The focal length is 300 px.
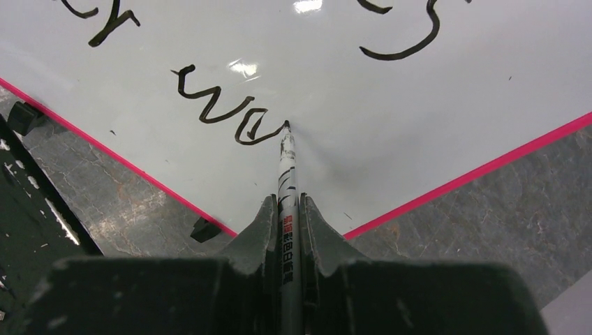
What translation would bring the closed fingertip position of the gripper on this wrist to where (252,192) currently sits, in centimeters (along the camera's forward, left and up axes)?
(8.3, 3.1, -0.1)

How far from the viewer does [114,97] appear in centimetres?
19.9

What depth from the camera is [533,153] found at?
1.321 ft

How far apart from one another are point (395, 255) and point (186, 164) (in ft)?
0.86

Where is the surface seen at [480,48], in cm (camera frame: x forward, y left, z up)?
(13.8, -8.6, 5.5)

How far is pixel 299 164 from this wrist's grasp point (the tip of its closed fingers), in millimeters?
59

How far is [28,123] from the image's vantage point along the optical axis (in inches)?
8.45

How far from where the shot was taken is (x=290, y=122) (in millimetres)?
184

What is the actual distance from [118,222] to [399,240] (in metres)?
0.30

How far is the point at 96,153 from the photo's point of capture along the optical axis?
0.827ft

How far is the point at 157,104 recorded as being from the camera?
0.642 feet

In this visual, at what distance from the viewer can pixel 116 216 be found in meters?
0.26

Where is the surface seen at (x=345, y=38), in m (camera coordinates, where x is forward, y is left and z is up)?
(0.147, -0.025, 0.064)

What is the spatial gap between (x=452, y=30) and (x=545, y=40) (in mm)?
39

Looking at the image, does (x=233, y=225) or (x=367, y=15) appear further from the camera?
(x=233, y=225)

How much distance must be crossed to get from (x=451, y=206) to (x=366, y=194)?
22.0 centimetres

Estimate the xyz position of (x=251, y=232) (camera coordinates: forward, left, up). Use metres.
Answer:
(0.097, 0.014, -0.021)

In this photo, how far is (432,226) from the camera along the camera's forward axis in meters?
0.37

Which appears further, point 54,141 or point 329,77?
point 54,141

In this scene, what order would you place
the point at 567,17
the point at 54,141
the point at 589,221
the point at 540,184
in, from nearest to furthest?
the point at 567,17 < the point at 54,141 < the point at 540,184 < the point at 589,221

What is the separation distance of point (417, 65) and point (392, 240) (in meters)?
0.25

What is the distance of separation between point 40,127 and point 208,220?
0.498ft

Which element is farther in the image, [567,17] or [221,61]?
[221,61]

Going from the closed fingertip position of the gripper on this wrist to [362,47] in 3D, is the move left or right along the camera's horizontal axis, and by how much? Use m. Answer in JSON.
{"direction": "right", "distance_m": 0.035}

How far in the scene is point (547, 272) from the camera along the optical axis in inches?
17.59

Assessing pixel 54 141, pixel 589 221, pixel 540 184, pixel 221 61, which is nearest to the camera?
pixel 221 61

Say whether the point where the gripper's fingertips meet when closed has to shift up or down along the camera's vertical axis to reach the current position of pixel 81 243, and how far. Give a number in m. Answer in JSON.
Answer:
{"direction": "down", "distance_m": 0.049}
